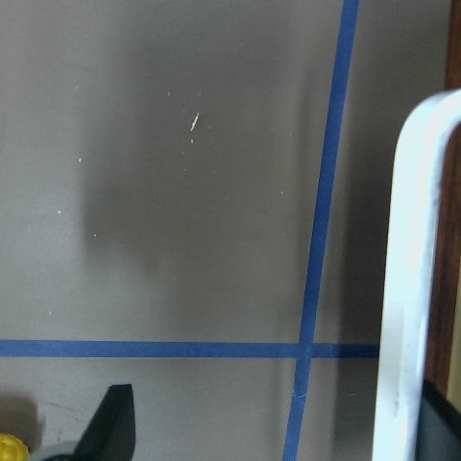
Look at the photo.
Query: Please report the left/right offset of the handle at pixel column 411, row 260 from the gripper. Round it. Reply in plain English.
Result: Something like 0.04 meters right.
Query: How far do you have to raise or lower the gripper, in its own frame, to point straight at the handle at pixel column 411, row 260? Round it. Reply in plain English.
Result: Offset is 0.05 meters up.
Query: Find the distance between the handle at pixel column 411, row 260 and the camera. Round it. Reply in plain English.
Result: Estimated at 0.13 meters.
